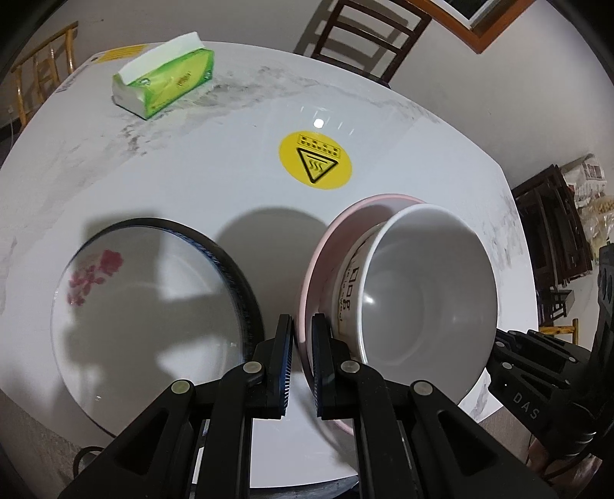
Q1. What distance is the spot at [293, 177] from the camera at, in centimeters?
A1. Estimated at 25.8 centimeters.

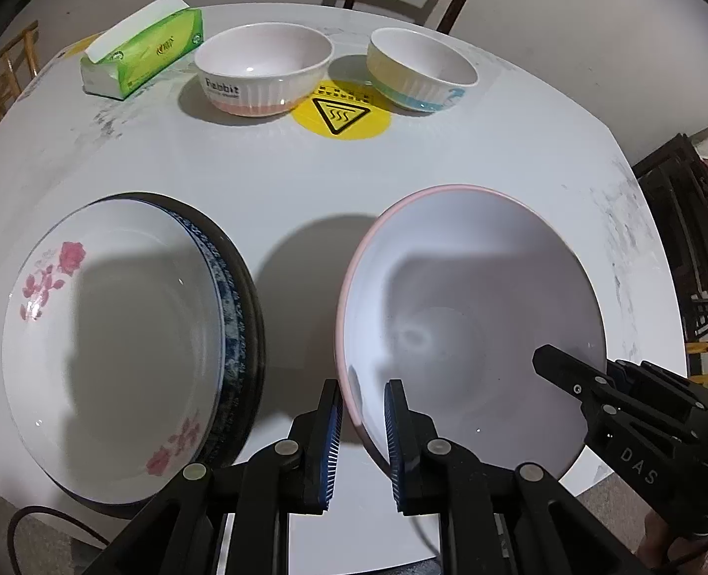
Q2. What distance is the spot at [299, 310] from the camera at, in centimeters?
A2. Estimated at 18.5 centimeters.

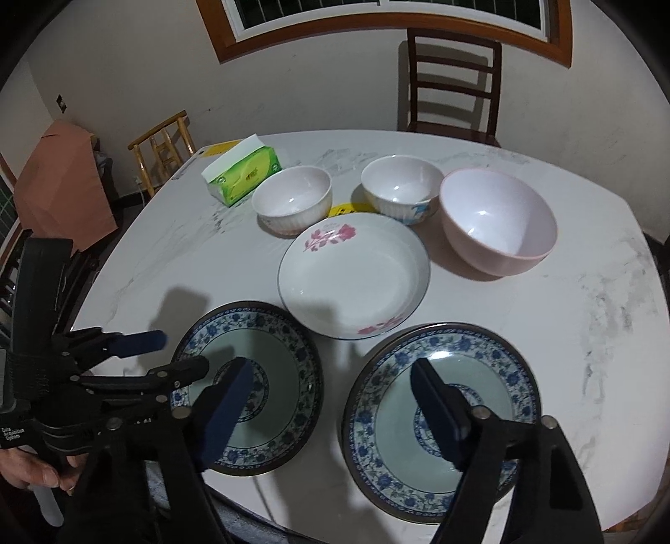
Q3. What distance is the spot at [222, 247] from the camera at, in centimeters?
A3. Estimated at 38.4 centimeters.

